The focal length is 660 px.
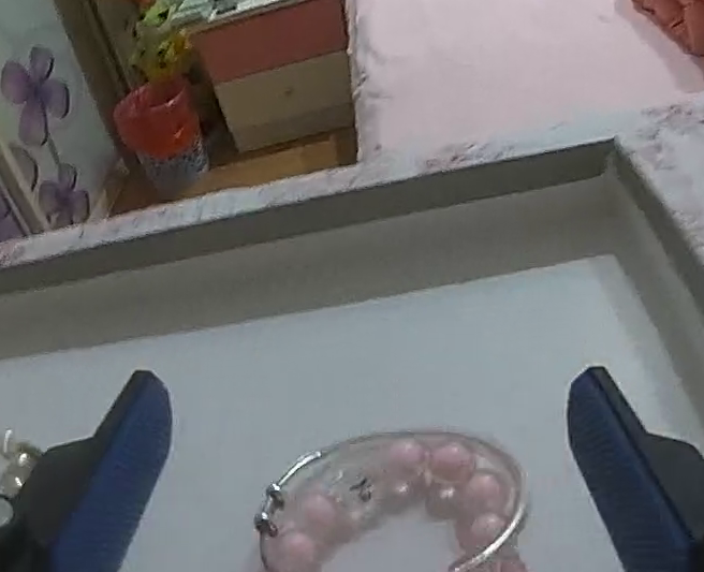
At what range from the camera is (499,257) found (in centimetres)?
24.0

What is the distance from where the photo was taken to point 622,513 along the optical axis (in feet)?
0.288

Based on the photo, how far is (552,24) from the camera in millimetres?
1145

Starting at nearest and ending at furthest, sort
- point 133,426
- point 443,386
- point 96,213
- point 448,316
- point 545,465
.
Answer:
point 133,426
point 545,465
point 443,386
point 448,316
point 96,213

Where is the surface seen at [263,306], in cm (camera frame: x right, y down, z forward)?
(-3.4, 0.8, 25.4)

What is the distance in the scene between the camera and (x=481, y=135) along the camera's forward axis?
0.914 metres

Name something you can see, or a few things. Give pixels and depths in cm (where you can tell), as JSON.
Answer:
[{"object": "tray", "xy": [265, 254], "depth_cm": 25.6}, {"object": "silver bangle", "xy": [507, 533]}]

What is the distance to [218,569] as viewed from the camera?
17.3cm

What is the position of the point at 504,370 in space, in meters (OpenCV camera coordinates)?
(0.048, 0.027, 0.203)

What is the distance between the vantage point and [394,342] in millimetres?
225

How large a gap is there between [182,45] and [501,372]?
1873mm

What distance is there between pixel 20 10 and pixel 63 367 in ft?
5.717

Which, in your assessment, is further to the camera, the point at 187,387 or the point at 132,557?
the point at 187,387

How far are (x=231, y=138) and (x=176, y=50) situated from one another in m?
0.334

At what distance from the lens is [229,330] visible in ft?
0.824

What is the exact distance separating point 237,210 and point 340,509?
12.8 centimetres

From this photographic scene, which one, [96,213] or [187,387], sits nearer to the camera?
[187,387]

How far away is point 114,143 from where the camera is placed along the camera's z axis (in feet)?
6.827
